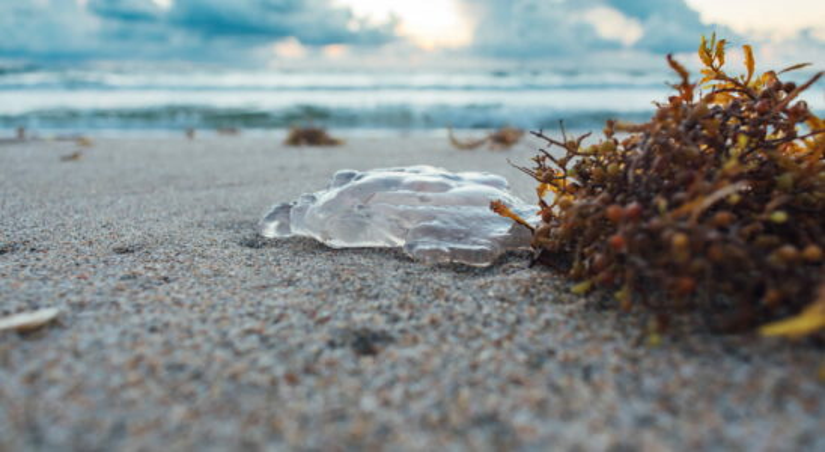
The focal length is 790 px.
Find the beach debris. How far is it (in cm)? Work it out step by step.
Location: (408, 214)
Edges: (270, 211), (532, 217)
Size in the image = √((532 − 270)² + (217 − 211)²) = 262 px
True size ≈ 20.2 cm
Depth = focal length × true size / size in the image = 790 × 20.2 / 262 = 60.9 cm
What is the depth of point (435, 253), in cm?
54.4
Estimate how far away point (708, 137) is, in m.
0.440
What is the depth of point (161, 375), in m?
0.376
